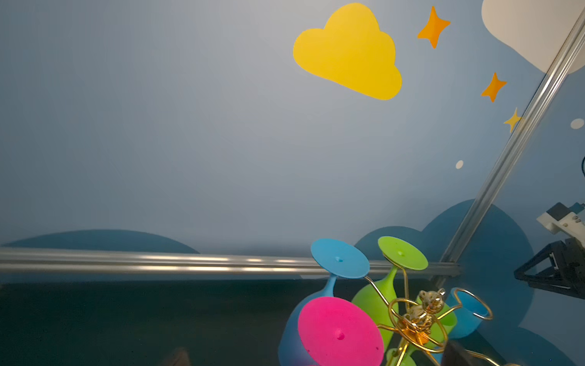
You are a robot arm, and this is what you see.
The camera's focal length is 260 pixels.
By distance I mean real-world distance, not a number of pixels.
Please compute the straight-line distance between point x=269, y=323 and point x=235, y=257.
=> 15.8 cm or so.
Check whether the distance from the camera to point x=87, y=274 is below 20 cm.
=> no
What is the true 3D distance from point x=97, y=188 to point x=87, y=274?
=> It's about 15.5 cm.
How far away does point x=85, y=365 sit from the point where this was shot?
=> About 41.5 cm from the camera.
Point x=354, y=177 is how far from point x=484, y=256?
=> Somewhere around 53.5 cm.
I'd like the distance from the camera to point x=97, y=188.
=> Maybe 50.8 cm.
